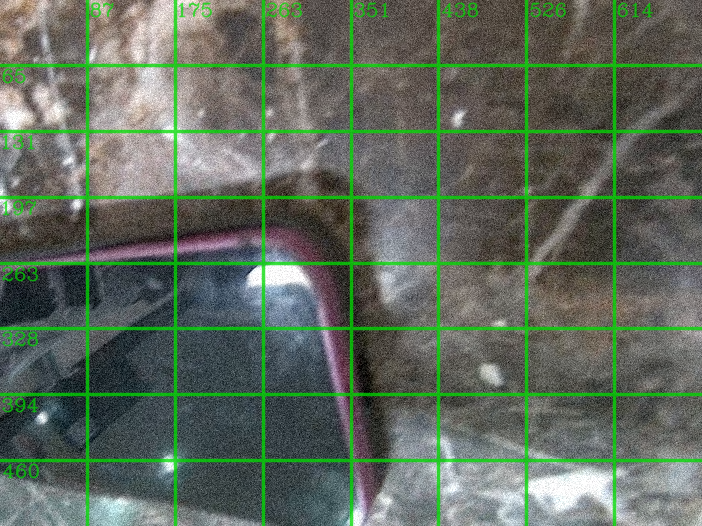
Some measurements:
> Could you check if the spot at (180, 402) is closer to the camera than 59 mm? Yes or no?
No.
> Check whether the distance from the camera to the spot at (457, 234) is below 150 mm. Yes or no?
Yes.
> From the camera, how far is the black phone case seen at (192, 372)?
117 mm.
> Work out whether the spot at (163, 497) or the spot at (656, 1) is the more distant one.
The spot at (163, 497).
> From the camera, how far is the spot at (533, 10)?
85 mm.
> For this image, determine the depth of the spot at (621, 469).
106 mm.
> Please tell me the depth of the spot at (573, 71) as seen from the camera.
86 mm.
